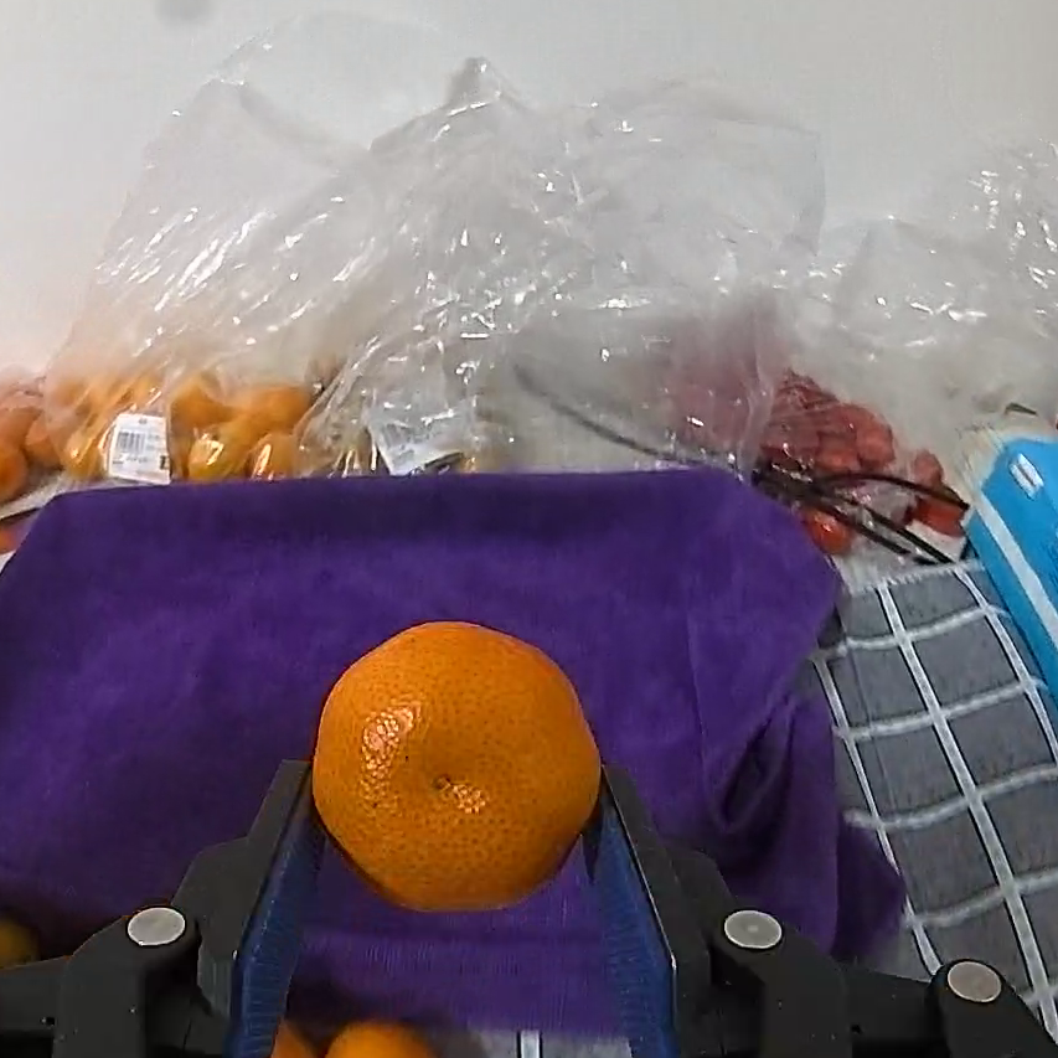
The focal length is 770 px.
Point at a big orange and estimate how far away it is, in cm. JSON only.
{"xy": [457, 765], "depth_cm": 9.9}
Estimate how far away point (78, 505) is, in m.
0.34
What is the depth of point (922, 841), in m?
0.21
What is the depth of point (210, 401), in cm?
39.0
